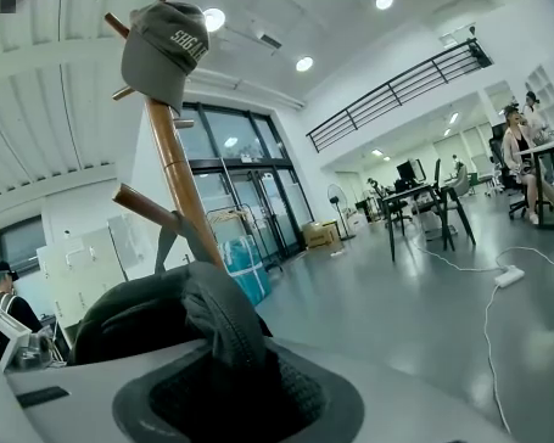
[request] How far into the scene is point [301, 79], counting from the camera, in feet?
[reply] 17 ft
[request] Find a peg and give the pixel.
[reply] [147, 208]
